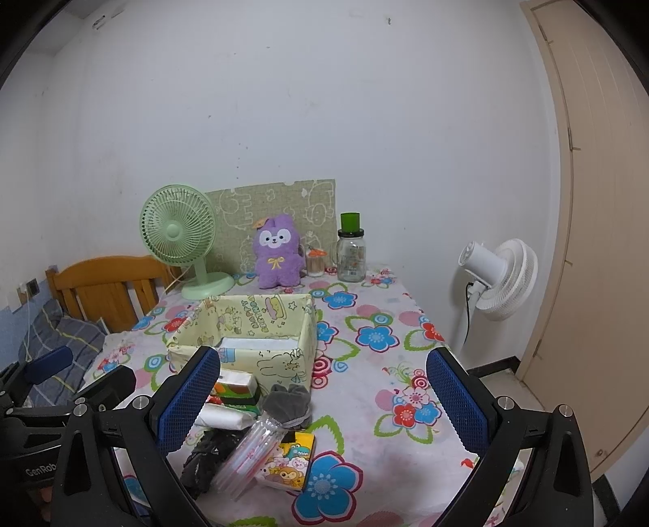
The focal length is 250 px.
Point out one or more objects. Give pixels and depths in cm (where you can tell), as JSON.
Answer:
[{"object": "orange-green tissue pack", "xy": [235, 387], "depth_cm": 26.2}, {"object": "grey sock", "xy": [288, 403], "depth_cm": 25.6}, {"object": "yellow cartoon-print fabric box", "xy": [280, 365], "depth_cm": 28.0}, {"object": "clear plastic sleeve", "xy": [250, 456]}, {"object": "cartoon tissue pack", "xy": [288, 462], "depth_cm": 20.6}]

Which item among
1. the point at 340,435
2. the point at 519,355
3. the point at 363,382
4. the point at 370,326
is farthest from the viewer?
the point at 519,355

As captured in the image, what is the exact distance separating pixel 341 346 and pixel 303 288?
0.27 meters

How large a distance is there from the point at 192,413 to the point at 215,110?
83.8 cm

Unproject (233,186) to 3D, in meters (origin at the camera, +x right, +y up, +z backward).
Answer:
(-0.277, 0.284, -0.708)

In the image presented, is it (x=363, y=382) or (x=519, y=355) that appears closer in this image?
(x=363, y=382)

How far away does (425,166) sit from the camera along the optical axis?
709mm

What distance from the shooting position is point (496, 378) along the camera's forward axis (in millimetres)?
1078

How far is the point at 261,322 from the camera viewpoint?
0.43m

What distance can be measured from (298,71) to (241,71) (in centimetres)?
18.3

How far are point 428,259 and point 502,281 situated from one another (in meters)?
0.28

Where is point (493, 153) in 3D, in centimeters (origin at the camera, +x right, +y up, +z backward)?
(63.4, 46.1, -68.4)

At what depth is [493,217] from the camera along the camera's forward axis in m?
0.78

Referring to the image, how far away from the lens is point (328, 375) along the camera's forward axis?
0.36 meters

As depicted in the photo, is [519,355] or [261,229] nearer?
[261,229]

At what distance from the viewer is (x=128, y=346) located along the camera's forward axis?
424 millimetres

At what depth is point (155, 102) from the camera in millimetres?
557

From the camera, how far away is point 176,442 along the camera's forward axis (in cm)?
6.0
